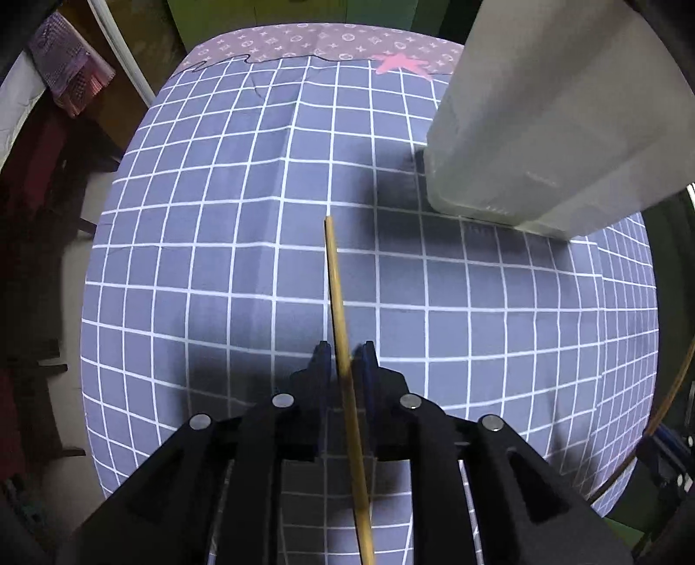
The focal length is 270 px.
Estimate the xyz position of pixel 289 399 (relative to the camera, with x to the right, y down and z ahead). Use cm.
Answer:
(-1.8, 3.6, 7.8)

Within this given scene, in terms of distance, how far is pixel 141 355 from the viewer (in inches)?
4.82

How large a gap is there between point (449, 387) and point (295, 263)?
0.350 ft

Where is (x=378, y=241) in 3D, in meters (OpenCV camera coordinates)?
(0.018, -0.023, 0.142)

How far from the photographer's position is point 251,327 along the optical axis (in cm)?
13.0

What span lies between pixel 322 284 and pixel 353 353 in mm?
38

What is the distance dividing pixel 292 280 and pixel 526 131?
0.126m

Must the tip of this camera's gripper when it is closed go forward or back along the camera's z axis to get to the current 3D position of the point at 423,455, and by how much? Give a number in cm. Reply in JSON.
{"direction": "back", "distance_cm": 7.6}

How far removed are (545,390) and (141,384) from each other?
258mm

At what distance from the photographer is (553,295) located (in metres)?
0.143

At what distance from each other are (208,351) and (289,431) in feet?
0.270

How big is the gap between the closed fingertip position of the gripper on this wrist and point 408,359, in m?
0.033

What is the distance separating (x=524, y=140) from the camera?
7.1 centimetres

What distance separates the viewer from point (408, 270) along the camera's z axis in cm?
14.0

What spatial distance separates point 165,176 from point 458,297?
20.6cm

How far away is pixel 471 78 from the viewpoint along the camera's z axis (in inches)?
2.86

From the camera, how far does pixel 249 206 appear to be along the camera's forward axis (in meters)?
0.142

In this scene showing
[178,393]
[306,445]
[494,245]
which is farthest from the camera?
[494,245]

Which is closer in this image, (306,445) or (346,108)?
(306,445)

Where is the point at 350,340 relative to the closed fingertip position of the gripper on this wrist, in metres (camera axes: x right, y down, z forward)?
(0.003, -0.007, 0.001)

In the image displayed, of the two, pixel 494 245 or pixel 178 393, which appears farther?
pixel 494 245

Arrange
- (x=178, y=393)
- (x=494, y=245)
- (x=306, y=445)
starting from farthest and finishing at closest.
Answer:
(x=494, y=245), (x=178, y=393), (x=306, y=445)

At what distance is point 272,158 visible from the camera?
0.488 feet

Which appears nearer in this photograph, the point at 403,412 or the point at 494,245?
the point at 403,412

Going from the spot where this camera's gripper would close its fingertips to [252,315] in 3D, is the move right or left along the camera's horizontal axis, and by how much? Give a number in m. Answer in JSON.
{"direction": "left", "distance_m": 0.047}

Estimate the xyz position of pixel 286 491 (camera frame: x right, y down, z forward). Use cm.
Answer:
(-3.3, 11.5, 11.4)

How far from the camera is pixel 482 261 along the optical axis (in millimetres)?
144
